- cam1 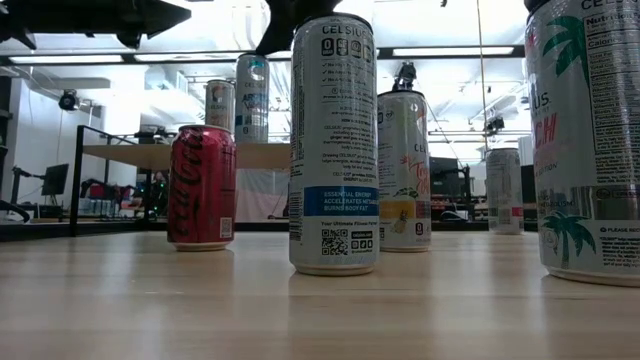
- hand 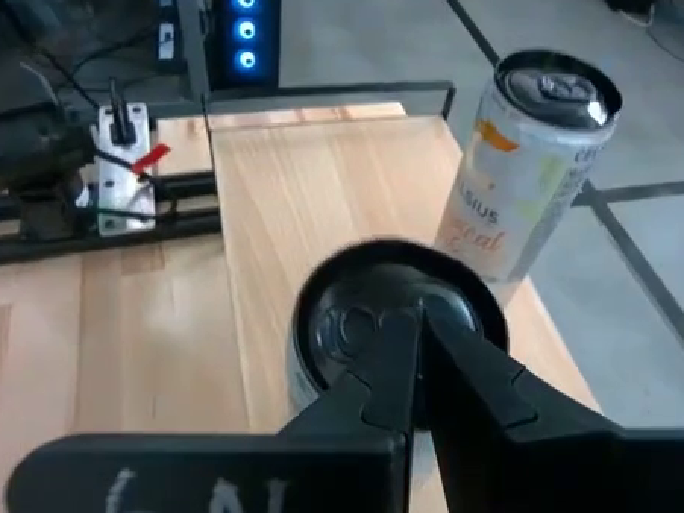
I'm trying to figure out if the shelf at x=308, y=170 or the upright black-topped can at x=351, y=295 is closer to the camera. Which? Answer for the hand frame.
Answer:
the upright black-topped can
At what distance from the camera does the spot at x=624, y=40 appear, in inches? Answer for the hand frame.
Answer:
101.8 inches
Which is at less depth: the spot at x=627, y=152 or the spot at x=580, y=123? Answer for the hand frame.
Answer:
the spot at x=580, y=123
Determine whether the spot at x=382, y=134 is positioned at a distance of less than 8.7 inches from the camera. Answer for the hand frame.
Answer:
no
